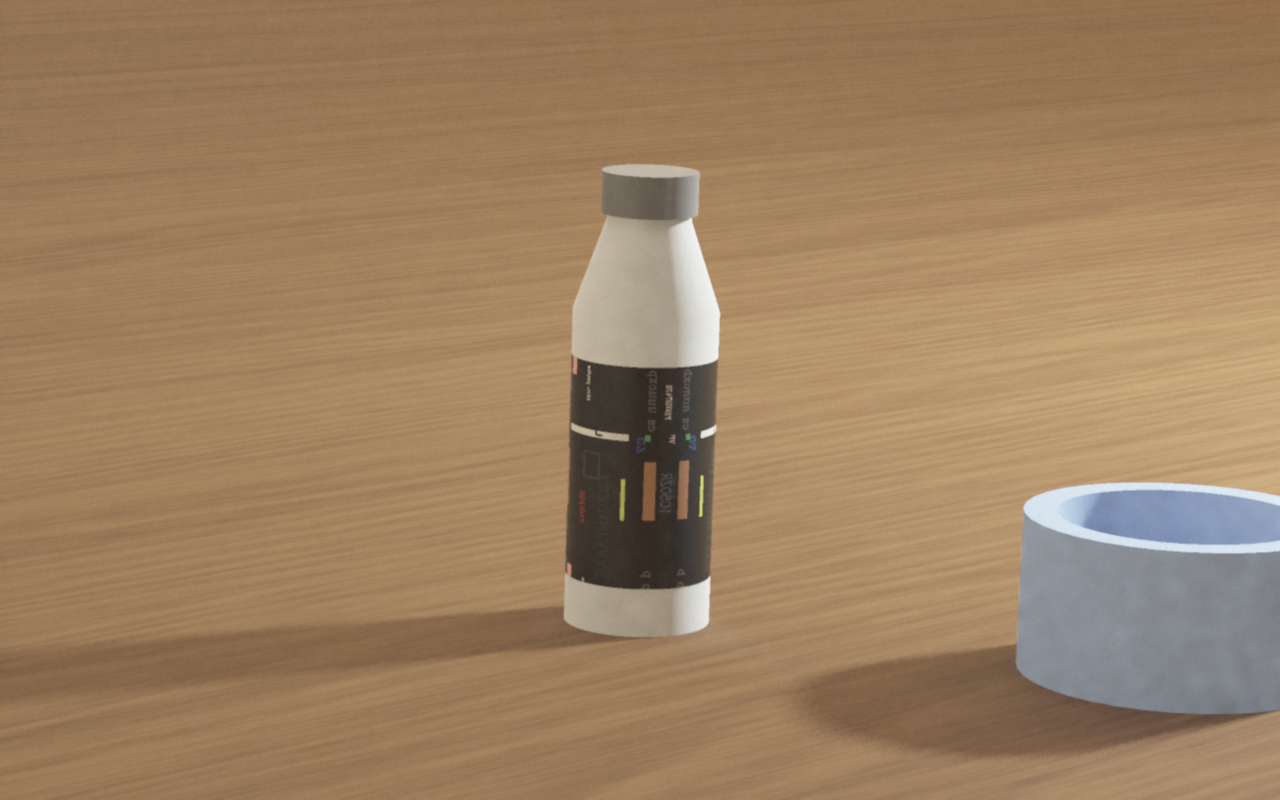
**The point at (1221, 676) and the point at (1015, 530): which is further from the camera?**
The point at (1015, 530).

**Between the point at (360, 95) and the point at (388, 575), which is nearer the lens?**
The point at (388, 575).

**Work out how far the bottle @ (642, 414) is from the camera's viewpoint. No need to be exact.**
About 1.17 meters.

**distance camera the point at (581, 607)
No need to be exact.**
About 1.19 meters.

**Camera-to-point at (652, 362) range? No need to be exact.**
About 1.16 meters.

